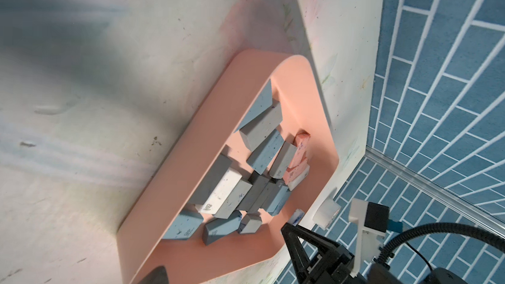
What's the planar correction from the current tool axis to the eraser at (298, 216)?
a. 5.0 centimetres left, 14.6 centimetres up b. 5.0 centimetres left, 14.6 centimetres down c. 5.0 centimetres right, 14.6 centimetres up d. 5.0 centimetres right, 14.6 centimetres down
d
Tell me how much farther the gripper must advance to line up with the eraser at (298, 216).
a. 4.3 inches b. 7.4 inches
b
